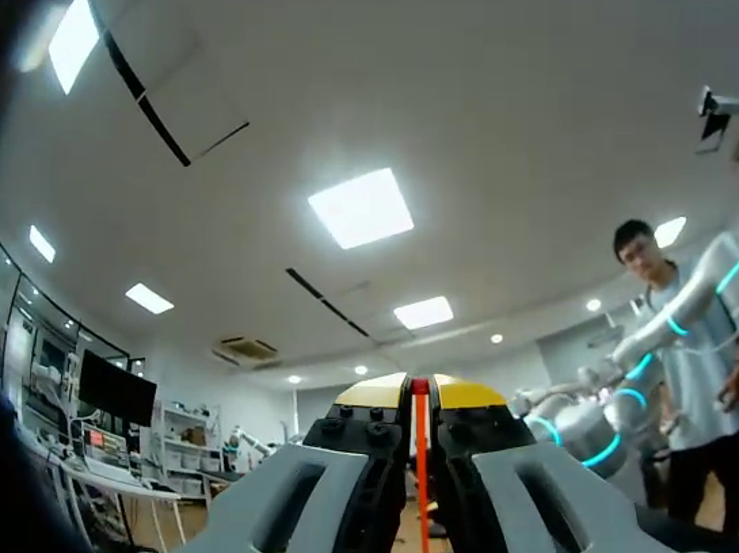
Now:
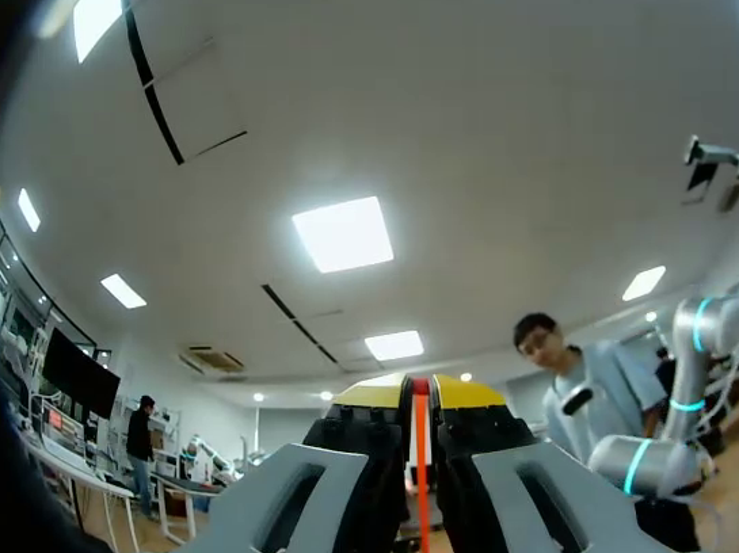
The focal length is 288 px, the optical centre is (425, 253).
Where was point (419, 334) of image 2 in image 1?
[448, 299]
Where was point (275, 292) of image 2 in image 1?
[300, 274]
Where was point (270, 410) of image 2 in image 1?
[307, 390]
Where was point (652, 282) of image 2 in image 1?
[674, 234]
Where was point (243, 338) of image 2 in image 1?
[273, 324]
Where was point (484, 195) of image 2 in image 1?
[498, 156]
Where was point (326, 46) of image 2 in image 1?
[316, 28]
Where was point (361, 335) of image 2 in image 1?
[389, 306]
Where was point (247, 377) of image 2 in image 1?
[282, 361]
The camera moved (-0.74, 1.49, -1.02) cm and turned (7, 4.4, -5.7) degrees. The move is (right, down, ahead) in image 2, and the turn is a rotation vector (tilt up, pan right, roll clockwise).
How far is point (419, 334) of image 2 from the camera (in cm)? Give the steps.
In image 1: (448, 299)
Lens distortion: small
Corrected for the turn = (448, 299) rotated by (-7, -4.4, 5.7) degrees = (420, 337)
Parallax in y = 337 − 334 = 3 px, too small to triangulate
Estimated depth ≈ 318.7 cm
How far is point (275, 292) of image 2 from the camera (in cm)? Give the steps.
In image 1: (300, 274)
Lens distortion: too large to triangulate
Estimated depth ≈ 230.3 cm
